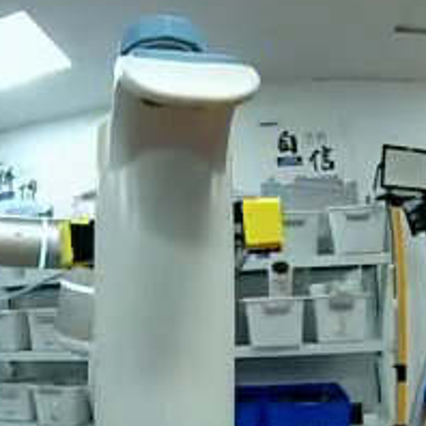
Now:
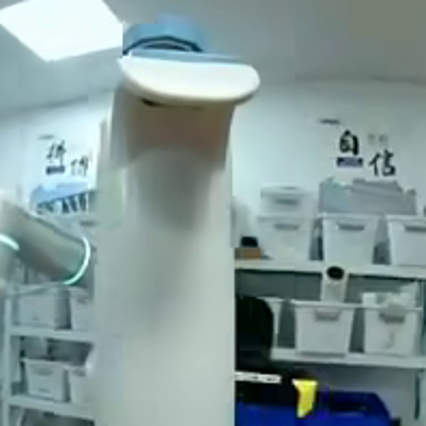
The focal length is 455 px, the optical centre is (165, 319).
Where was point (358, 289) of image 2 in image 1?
[305, 281]
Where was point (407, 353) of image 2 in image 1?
[361, 338]
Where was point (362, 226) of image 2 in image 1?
[303, 221]
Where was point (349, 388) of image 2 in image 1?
[309, 379]
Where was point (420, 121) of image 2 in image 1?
[357, 115]
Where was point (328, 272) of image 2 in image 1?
[273, 268]
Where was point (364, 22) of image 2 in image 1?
[292, 25]
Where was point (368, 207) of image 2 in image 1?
[311, 202]
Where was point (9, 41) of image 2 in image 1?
out of view
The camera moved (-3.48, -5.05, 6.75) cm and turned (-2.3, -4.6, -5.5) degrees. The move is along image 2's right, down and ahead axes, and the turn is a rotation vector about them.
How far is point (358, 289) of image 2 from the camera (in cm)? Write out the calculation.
In image 1: (305, 281)
Lens distortion: too large to triangulate
Estimated depth ≈ 215.1 cm
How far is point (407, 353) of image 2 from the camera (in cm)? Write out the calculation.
In image 1: (361, 338)
Lens distortion: too large to triangulate
Estimated depth ≈ 189.7 cm
